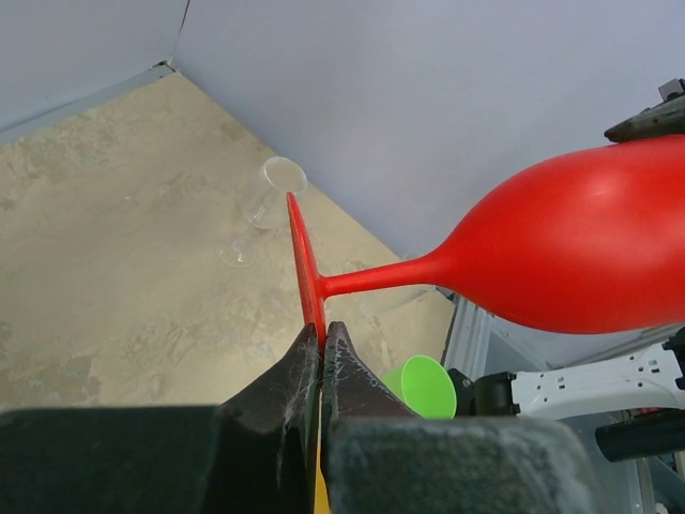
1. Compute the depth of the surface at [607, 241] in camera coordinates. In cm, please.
Around 14.9 centimeters.
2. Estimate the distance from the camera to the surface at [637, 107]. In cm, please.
Around 57.3 centimeters.
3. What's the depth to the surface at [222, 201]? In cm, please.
Around 66.8 centimeters.
